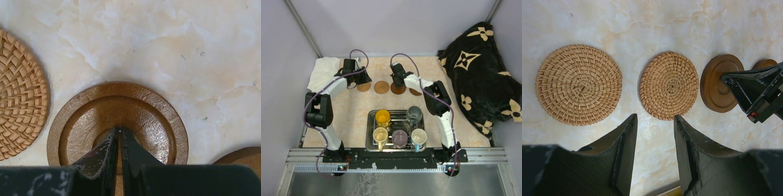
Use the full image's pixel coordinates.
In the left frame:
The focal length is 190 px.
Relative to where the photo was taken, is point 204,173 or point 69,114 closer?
point 204,173

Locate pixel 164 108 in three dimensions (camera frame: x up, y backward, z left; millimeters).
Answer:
(-8, -143, -25)

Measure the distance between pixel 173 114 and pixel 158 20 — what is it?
0.070 metres

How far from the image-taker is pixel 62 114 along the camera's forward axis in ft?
0.463

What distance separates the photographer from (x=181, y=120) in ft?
0.479

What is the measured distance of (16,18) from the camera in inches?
5.37

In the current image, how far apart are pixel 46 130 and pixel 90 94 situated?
49 millimetres

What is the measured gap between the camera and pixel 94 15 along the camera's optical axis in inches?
5.48

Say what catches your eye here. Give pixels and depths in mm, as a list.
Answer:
- wooden coaster (163,127): 147 mm

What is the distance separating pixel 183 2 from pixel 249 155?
128 millimetres

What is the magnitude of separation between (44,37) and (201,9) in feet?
0.383

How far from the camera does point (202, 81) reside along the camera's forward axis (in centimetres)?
15.1

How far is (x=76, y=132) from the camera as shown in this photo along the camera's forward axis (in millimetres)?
145

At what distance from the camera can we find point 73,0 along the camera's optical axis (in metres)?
0.137

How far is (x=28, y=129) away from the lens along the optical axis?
14.4cm

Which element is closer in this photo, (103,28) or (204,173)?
(204,173)

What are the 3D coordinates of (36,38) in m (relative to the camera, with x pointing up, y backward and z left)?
(0.044, -0.139, 0.069)
